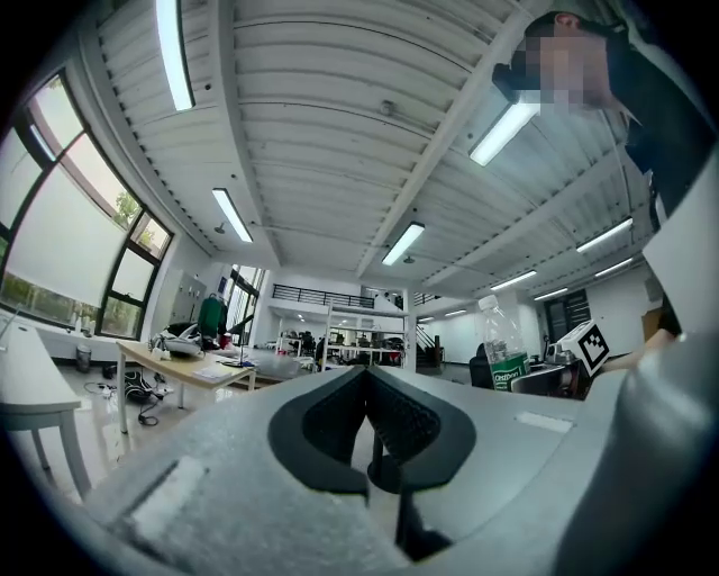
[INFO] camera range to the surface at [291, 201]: 2224 mm
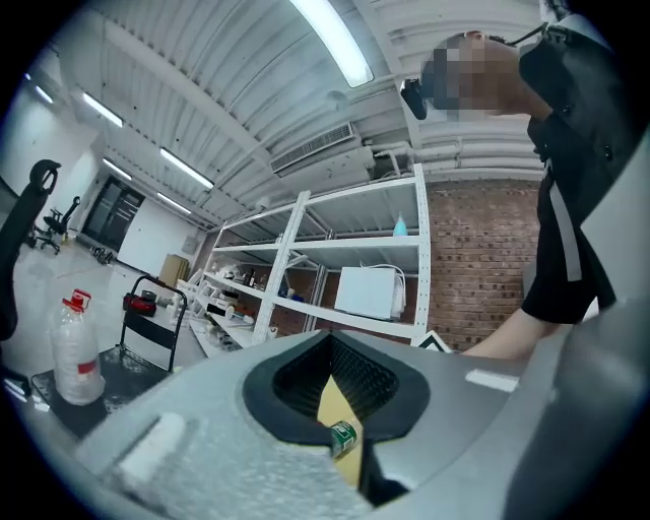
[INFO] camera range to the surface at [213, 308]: 1515 mm
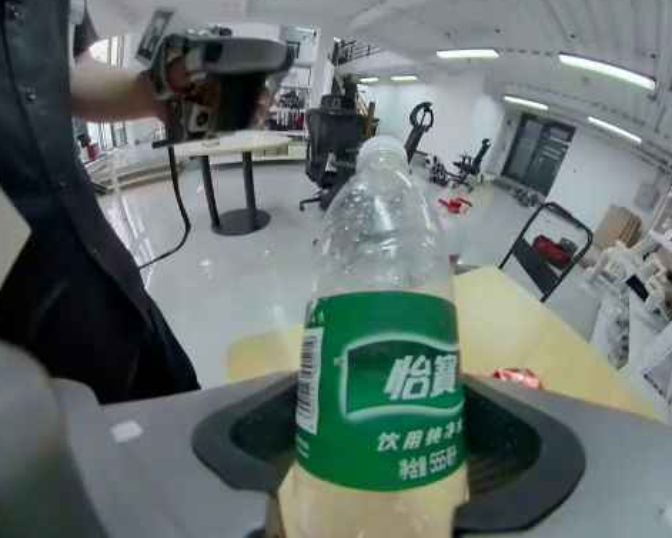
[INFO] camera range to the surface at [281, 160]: 4062 mm
